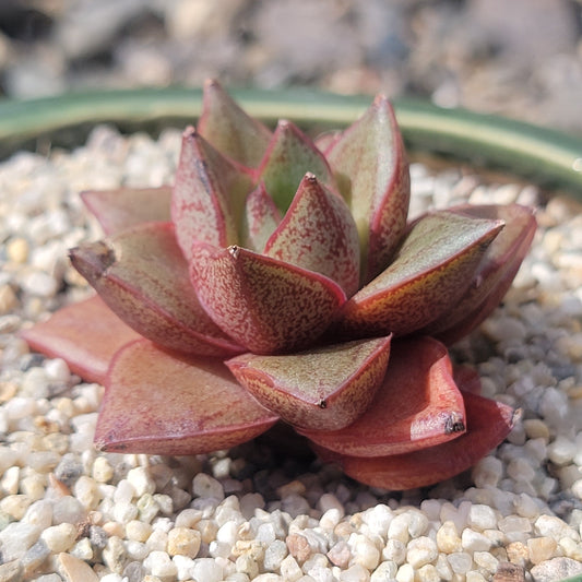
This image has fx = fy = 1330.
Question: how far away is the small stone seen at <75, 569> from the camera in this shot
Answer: About 18.4 cm

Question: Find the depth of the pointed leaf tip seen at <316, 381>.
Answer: About 17.8 cm

